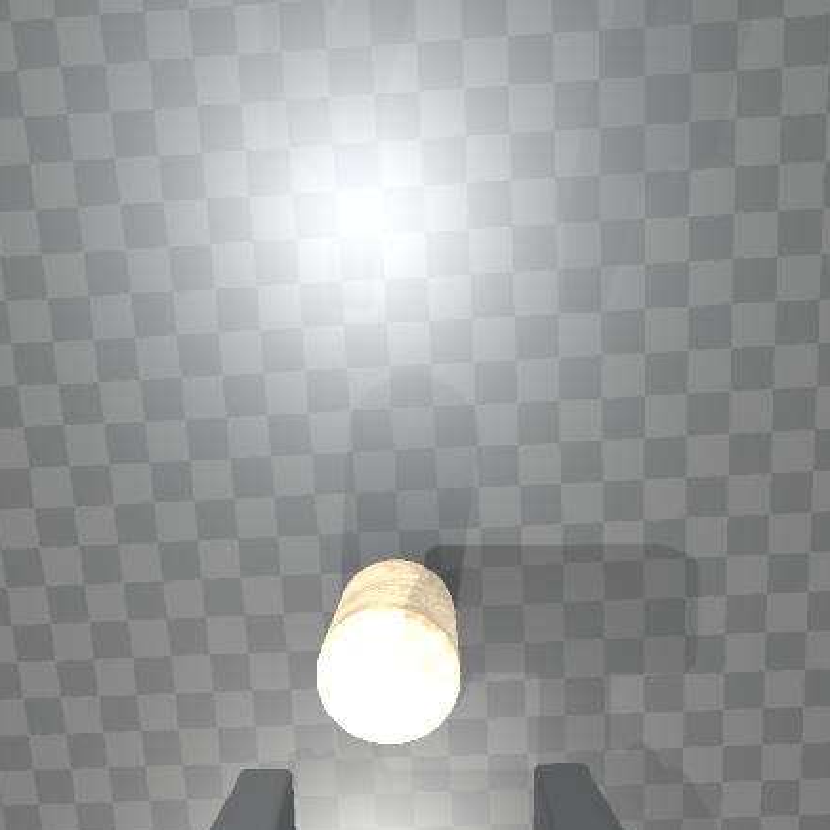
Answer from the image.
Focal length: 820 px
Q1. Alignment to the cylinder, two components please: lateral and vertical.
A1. Move 0.005 m to the left and 0.014 m up to align with the cylinder.

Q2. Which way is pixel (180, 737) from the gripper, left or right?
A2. left

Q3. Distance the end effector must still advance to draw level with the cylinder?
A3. Close to 0.045 m.

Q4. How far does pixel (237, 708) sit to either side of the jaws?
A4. Best guess: 0.053 m to the left.

